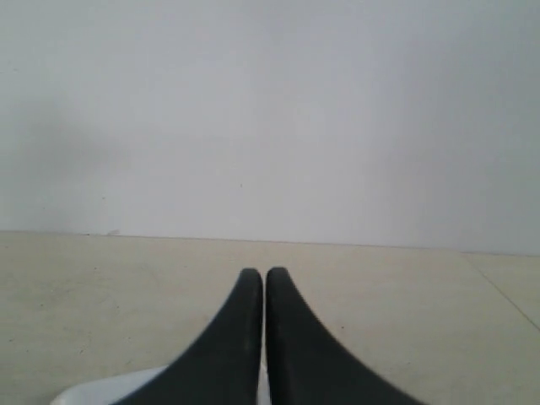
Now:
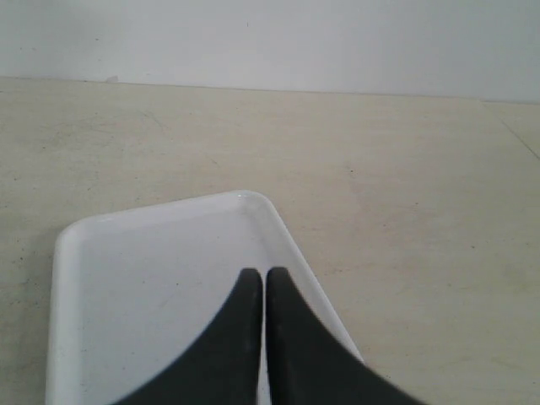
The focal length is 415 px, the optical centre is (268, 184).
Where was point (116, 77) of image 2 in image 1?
[117, 231]
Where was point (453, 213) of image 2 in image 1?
[445, 374]
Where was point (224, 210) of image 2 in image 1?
hidden
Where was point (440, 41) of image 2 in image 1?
[413, 200]
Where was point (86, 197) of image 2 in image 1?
[78, 361]
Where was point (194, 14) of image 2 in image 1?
[194, 178]
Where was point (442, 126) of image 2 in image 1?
[425, 277]
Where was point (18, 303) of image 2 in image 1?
out of view
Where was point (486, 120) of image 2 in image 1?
[466, 271]
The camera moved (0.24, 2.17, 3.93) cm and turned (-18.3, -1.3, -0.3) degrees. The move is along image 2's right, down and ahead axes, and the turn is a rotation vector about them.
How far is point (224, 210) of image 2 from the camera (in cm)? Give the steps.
Same point in image 1: hidden, so can't triangulate
Estimated depth ≈ 41.8 cm
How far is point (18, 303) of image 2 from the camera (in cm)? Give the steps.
Same point in image 1: out of view, so can't triangulate
Estimated depth ≈ 31.6 cm
